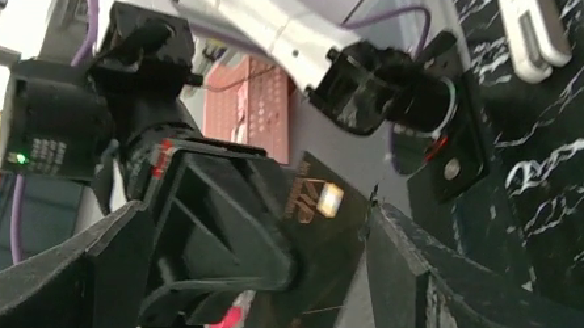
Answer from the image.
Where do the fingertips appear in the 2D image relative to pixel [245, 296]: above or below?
above

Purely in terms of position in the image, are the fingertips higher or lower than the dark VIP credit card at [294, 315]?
higher

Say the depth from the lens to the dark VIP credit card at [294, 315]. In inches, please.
8.3 in

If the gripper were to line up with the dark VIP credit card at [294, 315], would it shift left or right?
right

